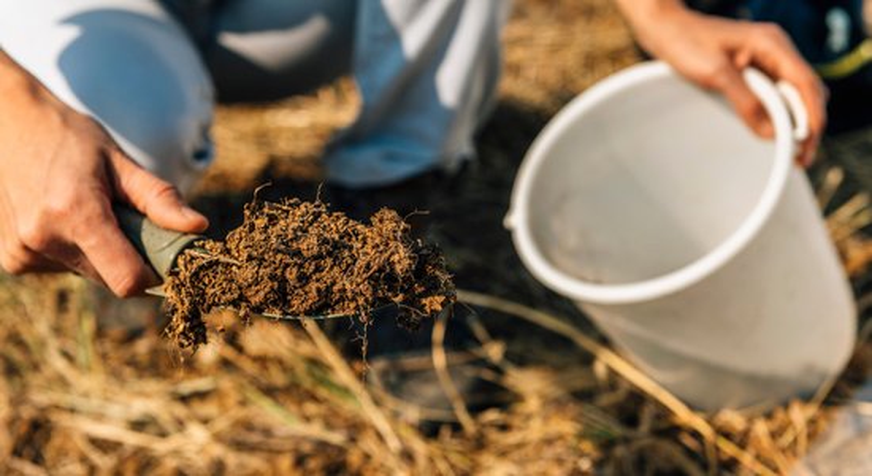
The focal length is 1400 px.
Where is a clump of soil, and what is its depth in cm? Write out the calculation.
Pixel: (308, 268)
Edges: (168, 278), (444, 262)
Span in the image = √((444 - 168)² + (278 - 262)²) = 276 px
Actual span ≈ 17.2 cm
Distance from the camera = focal length · actual span / span in the image = 1400 · 17.2 / 276 = 87.2 cm
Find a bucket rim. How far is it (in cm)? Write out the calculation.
Pixel: (671, 276)
Edges: (516, 245), (791, 137)
Span in the image = √((791 - 516)² + (245 - 137)²) = 295 px
Actual span ≈ 22.8 cm
Distance from the camera = focal length · actual span / span in the image = 1400 · 22.8 / 295 = 108.2 cm
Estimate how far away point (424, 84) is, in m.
1.225
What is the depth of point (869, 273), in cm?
131.3
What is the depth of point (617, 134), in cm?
120.3
